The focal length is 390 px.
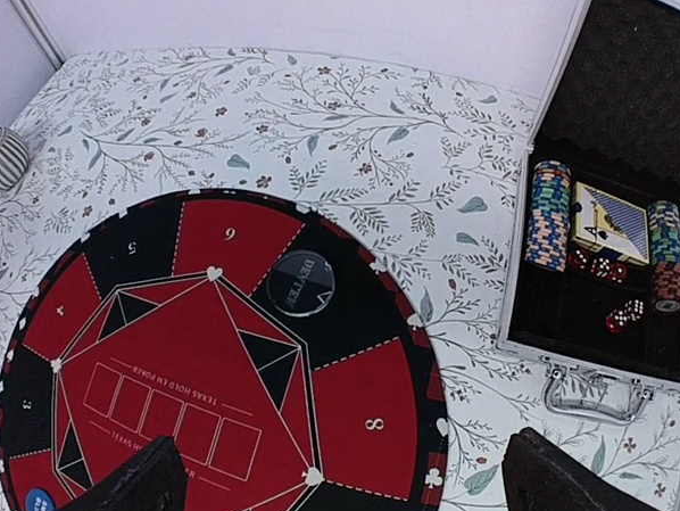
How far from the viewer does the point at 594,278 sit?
0.306m

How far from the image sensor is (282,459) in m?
0.277

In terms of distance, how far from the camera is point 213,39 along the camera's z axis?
523 millimetres

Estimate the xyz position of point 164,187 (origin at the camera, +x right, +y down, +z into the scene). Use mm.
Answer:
(-203, -79, 413)

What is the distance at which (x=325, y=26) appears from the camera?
45.1 centimetres

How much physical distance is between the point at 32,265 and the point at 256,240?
0.312 meters

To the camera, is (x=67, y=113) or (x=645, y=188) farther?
(x=67, y=113)

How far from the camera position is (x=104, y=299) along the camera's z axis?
1.156 ft

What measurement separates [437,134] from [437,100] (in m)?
0.059

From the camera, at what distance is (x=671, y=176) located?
0.303m

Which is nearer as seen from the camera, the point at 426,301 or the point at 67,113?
the point at 426,301

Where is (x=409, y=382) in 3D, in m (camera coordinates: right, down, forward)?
(0.056, 0.102, 0.296)

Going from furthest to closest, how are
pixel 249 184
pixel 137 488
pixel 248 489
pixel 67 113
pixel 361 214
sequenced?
pixel 67 113 → pixel 249 184 → pixel 361 214 → pixel 248 489 → pixel 137 488

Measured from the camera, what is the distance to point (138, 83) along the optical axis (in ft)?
1.703

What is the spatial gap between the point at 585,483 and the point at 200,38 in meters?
0.667

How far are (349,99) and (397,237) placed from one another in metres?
0.198

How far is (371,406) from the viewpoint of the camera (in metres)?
0.290

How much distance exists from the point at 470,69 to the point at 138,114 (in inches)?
18.07

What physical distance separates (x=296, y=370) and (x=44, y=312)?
0.307 meters

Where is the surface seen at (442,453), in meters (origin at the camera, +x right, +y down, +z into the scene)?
(0.080, 0.154, 0.268)

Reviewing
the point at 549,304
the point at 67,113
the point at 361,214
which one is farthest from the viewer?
the point at 67,113

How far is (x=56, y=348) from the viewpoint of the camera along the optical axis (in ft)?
1.089

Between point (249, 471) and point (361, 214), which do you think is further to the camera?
point (361, 214)
